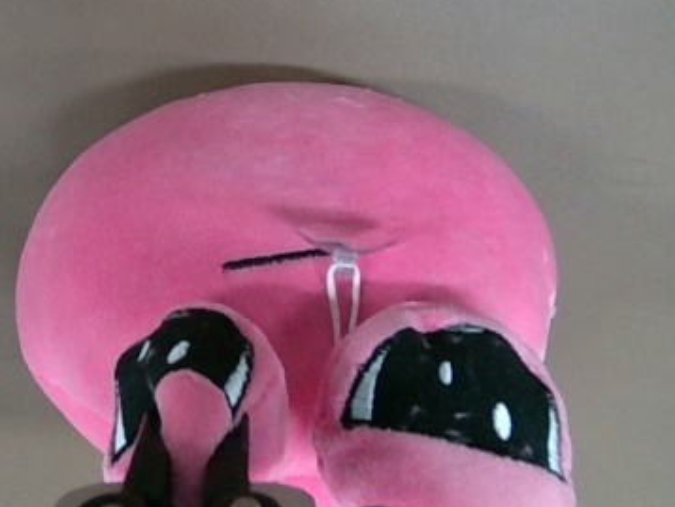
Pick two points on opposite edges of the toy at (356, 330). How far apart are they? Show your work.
Real size ~ 16.0 cm
Edge pixels: (26, 352), (549, 318)
Size in pixels = sqrt((549 - 26)**2 + (352 - 318)**2) = 524 px
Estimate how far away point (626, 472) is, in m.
0.37
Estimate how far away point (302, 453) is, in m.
0.18
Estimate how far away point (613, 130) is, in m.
0.30
